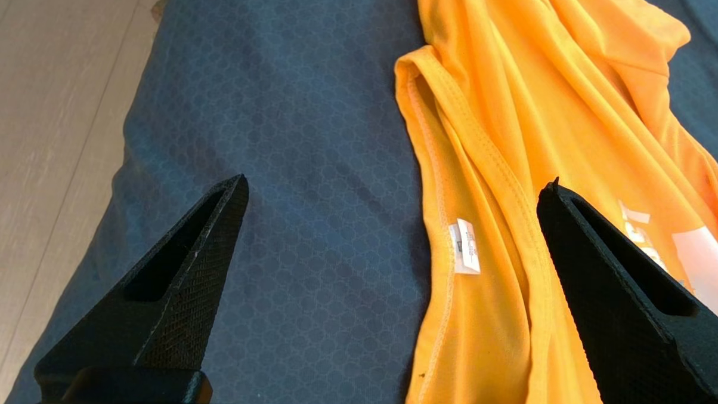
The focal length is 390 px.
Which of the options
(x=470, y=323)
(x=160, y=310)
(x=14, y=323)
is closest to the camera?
(x=160, y=310)

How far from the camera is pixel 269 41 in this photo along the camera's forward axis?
200 millimetres

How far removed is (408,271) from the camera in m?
0.194

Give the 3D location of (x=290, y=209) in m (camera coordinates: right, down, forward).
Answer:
(-0.033, 0.004, 0.188)

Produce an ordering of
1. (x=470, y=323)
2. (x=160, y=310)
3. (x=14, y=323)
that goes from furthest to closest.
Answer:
(x=14, y=323) > (x=470, y=323) > (x=160, y=310)

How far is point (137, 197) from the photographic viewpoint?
19.0 cm

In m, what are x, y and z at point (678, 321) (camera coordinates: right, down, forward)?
(0.057, 0.021, 0.068)

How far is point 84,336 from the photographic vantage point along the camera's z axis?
0.064m

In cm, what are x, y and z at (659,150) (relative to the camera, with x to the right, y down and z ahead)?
(17.0, -2.9, 21.6)

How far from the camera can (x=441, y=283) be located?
6.82 inches

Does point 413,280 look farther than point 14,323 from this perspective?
No

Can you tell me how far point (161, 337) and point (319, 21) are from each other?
184 millimetres

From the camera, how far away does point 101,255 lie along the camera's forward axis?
7.37 inches

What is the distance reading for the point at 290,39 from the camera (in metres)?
0.202

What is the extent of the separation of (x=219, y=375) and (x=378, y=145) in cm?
13.3

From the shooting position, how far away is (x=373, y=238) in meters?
0.193

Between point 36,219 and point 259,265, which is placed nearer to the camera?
point 259,265

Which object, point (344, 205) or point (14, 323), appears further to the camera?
point (14, 323)

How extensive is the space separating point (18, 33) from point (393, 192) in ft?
2.653

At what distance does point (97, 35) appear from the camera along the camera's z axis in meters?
0.697

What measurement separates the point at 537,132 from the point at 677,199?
94mm

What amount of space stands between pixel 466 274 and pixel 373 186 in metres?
0.063

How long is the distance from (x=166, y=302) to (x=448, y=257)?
0.430 ft
